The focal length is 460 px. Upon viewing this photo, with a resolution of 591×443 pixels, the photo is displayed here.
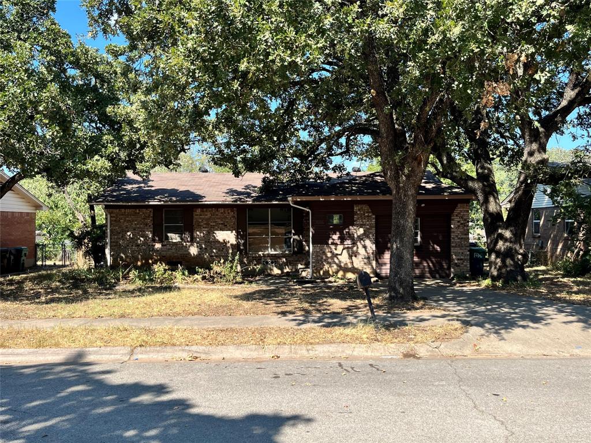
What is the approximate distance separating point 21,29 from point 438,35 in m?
11.1

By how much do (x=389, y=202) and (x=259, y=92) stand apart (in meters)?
7.81

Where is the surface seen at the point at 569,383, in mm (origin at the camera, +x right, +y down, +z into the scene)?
(3363, 1991, 5680)

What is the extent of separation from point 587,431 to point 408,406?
1.60 metres

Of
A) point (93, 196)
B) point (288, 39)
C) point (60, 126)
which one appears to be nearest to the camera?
point (288, 39)

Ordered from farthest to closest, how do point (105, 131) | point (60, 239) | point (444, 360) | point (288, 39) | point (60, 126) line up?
point (60, 239)
point (105, 131)
point (60, 126)
point (288, 39)
point (444, 360)

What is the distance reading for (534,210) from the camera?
25.7 m

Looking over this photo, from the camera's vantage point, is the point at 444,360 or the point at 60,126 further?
the point at 60,126

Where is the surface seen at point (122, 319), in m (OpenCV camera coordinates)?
(-3.44, 1.96, 9.22)

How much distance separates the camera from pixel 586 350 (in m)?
7.32

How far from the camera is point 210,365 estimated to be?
663 cm

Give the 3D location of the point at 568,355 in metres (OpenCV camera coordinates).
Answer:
(4.26, 2.08, 7.22)

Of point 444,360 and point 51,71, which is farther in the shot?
point 51,71

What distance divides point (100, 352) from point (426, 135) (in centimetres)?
812

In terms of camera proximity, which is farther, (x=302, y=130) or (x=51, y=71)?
(x=302, y=130)

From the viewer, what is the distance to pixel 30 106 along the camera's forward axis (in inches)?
412

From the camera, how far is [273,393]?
532cm

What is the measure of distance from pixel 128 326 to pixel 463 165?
84.3 feet

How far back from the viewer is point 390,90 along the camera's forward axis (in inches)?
447

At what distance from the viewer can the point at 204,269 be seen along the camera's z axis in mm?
16453

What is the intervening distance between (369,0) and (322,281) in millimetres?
9159

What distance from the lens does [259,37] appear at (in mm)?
8023

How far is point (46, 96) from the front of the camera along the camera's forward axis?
10.5m
